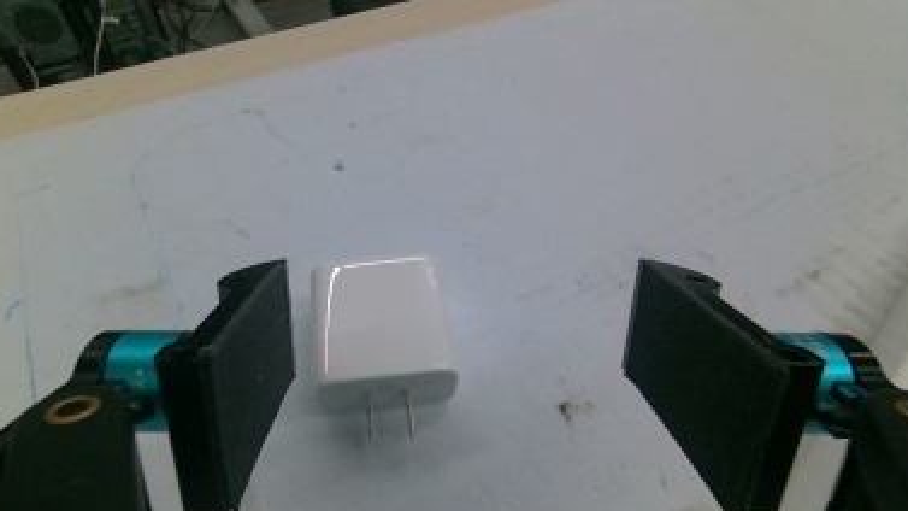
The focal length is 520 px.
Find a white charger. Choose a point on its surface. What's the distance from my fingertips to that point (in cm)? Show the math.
Where the fingertips would meet: at (459, 323), depth ≈ 11.4 cm
White charger: at (384, 343), depth ≈ 17.1 cm
Ahead = object depth - fingertip depth = 17.1 - 11.4 = 5.7 cm
Right of the fingertips ≈ -2.0 cm
Down from the fingertips ≈ 1.0 cm
Distance = sqrt(ahead^2 + right^2 + down^2) = sqrt(5.7^2 + (-2.0)^2 + 1.0^2) = 6.1 cm
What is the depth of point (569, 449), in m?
0.181
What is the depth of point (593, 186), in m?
0.257
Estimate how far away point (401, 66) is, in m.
0.313
